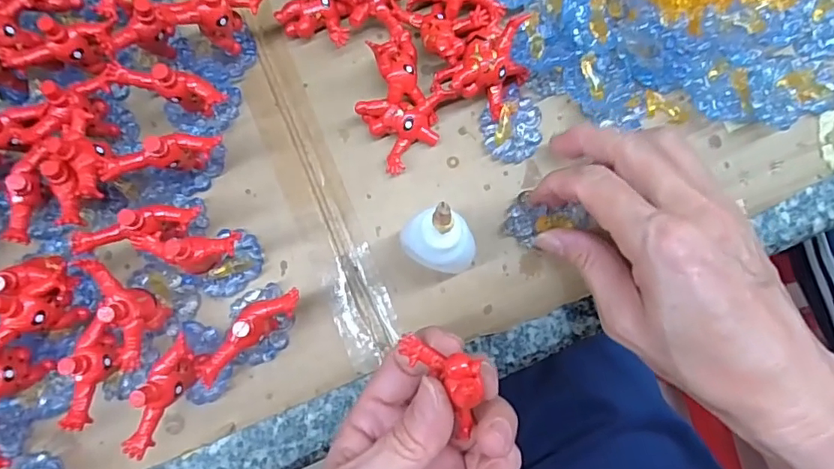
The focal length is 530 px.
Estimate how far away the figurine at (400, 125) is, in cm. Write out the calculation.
Opposite edges: (357, 102), (443, 101)
True size ≈ 4.3 cm
Size in pixels = √((443 − 357)² + (102 − 101)²) = 86 px
Distance from the camera = focal length × true size ÷ size in pixels = 530 × 4.3 ÷ 86 = 26.5 cm
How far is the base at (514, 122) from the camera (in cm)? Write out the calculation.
Opposite edges: (511, 84), (511, 163)
True size ≈ 4.1 cm
Size in pixels = 163 − 84 = 79 px
Distance from the camera = focal length × true size ÷ size in pixels = 530 × 4.1 ÷ 79 = 27.5 cm
